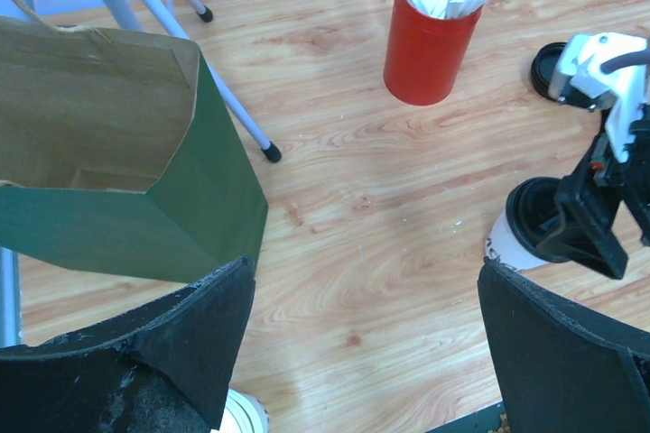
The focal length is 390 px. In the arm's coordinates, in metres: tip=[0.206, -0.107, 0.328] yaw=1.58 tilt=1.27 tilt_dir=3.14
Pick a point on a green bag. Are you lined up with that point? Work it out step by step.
Green bag: pixel (122, 194)
Going straight down, the gripper lands at: (354, 340)
Offset right in the image ~ -0.128 m
Offset up in the image ~ 0.049 m
Image right, in the arm's axes = (cos(yaw), sin(yaw)) = (cos(1.58), sin(1.58)) = (-0.009, 1.000)
Image up, in the arm's axes = (-sin(yaw), cos(yaw)) = (-1.000, -0.009)
Move = offset right * image right + offset up * image up = -0.128 * (-0.009, 1.000) + 0.049 * (-1.000, -0.009) = (-0.048, -0.128) m
Target = tip + move = (0.206, -0.107) + (-0.048, -0.128) = (0.158, -0.235) m
Distance to move = sqrt((-0.048)**2 + (-0.128)**2) = 0.137 m
Lined up (within 0.02 m)? 0.137 >= 0.02, so no
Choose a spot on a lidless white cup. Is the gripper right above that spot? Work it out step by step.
Lidless white cup: pixel (505, 250)
Going straight down, the gripper lands at: (354, 340)
Offset right in the image ~ 0.156 m
Offset up in the image ~ 0.085 m
Image right, in the arm's axes = (cos(yaw), sin(yaw)) = (cos(1.58), sin(1.58)) = (-0.009, 1.000)
Image up, in the arm's axes = (-sin(yaw), cos(yaw)) = (-1.000, -0.009)
Move = offset right * image right + offset up * image up = 0.156 * (-0.009, 1.000) + 0.085 * (-1.000, -0.009) = (-0.086, 0.155) m
Target = tip + move = (0.206, -0.107) + (-0.086, 0.155) = (0.120, 0.048) m
Distance to move = sqrt((-0.086)**2 + 0.155**2) = 0.177 m
Lined up (within 0.02 m)? 0.177 >= 0.02, so no
